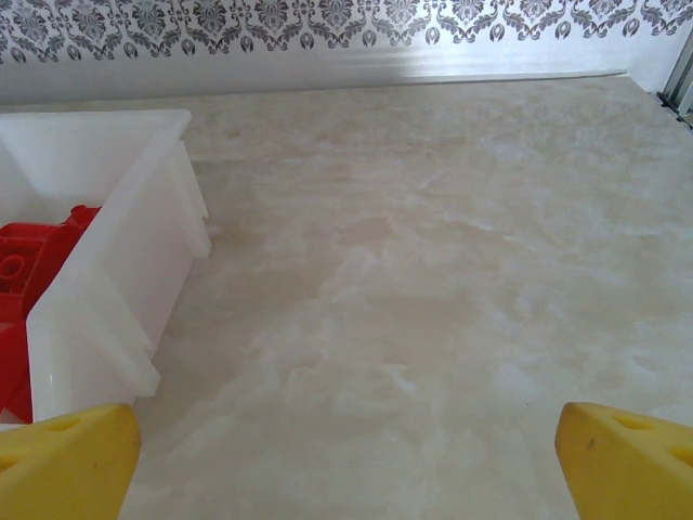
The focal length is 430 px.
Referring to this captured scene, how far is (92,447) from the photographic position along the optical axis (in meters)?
0.08

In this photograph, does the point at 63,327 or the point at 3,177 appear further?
the point at 3,177

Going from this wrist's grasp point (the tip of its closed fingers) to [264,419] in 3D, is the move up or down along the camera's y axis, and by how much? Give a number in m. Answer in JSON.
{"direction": "down", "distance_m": 0.032}

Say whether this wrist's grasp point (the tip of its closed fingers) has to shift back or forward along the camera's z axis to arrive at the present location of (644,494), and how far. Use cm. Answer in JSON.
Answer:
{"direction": "back", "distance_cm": 2.5}

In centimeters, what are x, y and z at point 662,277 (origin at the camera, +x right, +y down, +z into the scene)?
(17.1, 0.7, 22.8)

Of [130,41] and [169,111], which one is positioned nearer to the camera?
[169,111]

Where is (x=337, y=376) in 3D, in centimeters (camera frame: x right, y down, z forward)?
(-0.4, 5.2, 19.8)

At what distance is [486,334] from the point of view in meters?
0.21

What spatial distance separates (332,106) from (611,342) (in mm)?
302

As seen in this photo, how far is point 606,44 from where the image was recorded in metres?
0.40

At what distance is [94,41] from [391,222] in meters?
0.37

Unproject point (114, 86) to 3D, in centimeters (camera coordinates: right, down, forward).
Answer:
(-24.5, -18.8, 44.5)

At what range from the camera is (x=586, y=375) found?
191 mm

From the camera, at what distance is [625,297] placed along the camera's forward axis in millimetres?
220

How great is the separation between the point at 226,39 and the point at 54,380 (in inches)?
14.82

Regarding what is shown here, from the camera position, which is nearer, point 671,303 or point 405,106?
point 671,303

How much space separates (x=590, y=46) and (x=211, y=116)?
36.3 cm

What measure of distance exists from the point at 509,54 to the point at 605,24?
8.4cm

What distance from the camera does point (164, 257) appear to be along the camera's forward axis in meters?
0.21

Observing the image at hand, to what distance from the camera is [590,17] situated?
38.1 cm

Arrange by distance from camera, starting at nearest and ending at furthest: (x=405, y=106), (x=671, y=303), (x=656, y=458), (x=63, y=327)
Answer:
1. (x=656, y=458)
2. (x=63, y=327)
3. (x=671, y=303)
4. (x=405, y=106)

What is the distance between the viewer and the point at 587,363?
19.5 centimetres

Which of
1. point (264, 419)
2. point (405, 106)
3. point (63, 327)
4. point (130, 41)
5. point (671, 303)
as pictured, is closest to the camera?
point (63, 327)

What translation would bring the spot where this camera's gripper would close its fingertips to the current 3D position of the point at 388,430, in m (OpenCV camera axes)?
(0.017, 0.034, 0.085)

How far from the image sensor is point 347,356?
205mm

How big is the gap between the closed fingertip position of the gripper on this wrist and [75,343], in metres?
0.10

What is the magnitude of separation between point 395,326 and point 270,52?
1.075ft
